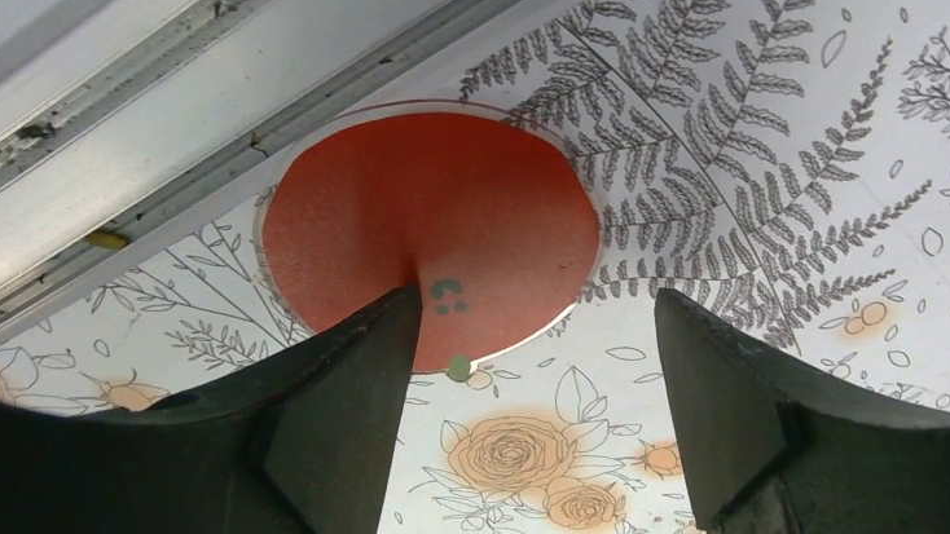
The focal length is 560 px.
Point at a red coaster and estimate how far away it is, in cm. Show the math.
Pixel: (436, 198)
Edges: (284, 177), (577, 294)
Size in the image = √((577 − 284)² + (294 − 177)²) = 315 px
Physical size ≈ 8.0 cm
Depth = focal length × physical size ÷ size in the image = 560 × 8.0 ÷ 315 = 14.2 cm
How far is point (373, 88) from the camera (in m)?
0.14
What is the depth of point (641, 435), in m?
0.19
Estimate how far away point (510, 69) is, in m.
0.12
